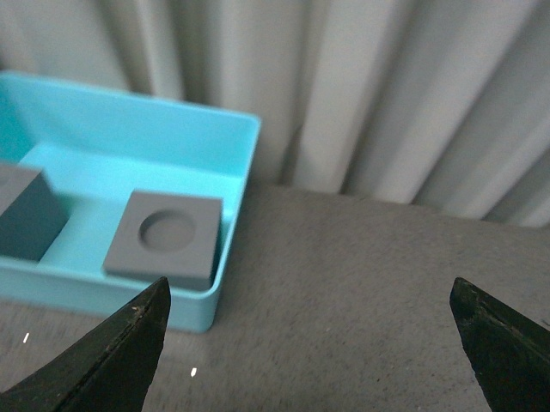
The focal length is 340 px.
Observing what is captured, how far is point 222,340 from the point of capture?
0.33m

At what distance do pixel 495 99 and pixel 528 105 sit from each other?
3.4cm

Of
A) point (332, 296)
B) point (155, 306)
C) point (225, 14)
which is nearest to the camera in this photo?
point (155, 306)

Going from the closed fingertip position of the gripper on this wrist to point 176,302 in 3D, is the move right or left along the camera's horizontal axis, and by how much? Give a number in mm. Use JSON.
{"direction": "left", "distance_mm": 86}

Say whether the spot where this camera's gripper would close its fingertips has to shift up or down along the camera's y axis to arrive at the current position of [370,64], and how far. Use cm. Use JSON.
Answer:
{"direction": "up", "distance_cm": 16.7}

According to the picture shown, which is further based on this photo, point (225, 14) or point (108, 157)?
point (108, 157)

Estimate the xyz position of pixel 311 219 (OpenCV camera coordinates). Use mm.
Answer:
(47, 12, 449)

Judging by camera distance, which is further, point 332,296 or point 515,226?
point 515,226

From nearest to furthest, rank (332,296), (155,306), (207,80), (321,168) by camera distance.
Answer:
(155,306), (332,296), (207,80), (321,168)

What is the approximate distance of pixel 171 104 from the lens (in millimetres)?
408

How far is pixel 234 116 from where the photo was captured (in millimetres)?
409

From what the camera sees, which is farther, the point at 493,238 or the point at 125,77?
the point at 493,238

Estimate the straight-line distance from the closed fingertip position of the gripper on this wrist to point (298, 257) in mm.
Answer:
309

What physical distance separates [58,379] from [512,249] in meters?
0.54

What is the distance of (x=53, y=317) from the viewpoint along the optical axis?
329 millimetres

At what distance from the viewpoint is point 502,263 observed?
1.442 feet

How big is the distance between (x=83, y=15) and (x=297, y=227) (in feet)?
1.06

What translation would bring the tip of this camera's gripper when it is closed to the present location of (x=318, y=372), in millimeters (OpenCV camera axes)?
(33, 133, 224)

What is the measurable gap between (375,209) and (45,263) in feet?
1.33

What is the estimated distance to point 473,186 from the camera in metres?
0.48

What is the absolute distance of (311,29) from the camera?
383 mm

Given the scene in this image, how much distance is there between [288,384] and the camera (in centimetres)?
31.4

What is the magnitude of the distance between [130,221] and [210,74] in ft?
0.68

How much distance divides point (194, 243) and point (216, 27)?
0.23 meters

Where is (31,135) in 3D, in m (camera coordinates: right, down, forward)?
(-0.332, -0.102, 0.460)

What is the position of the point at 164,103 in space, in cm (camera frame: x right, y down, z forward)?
(-13.3, -12.8, 40.8)

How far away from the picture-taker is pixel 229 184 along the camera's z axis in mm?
470
